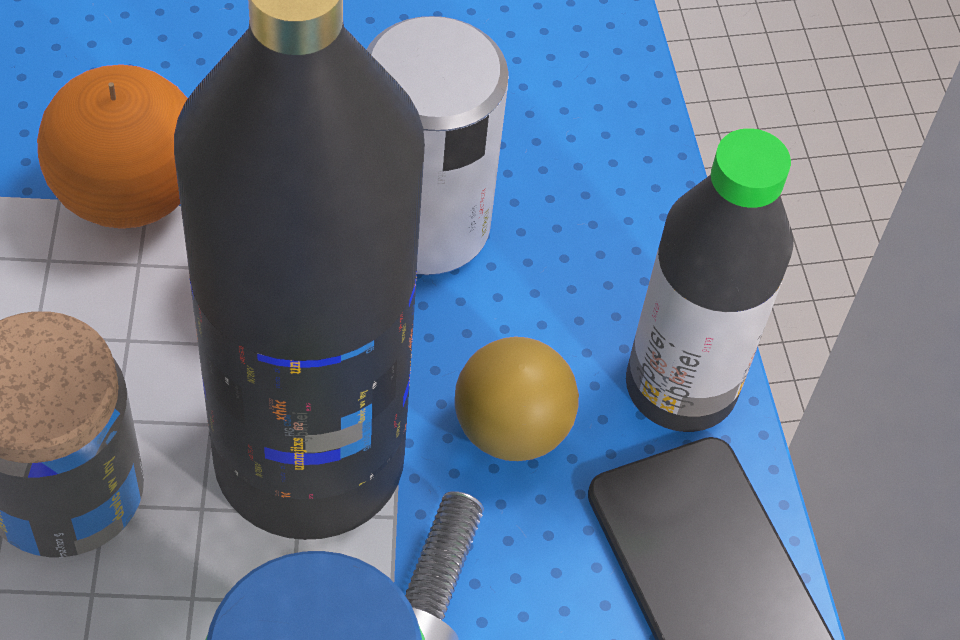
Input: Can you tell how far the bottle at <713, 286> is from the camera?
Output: Depth: 0.745 m.
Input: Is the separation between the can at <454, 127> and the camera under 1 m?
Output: Yes.
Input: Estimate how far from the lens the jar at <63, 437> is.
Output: Approximately 0.709 m.
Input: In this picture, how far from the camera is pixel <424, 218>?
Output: 0.838 m.
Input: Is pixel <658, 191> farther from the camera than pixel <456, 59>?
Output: Yes.
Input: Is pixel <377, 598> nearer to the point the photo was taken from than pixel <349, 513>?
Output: Yes.
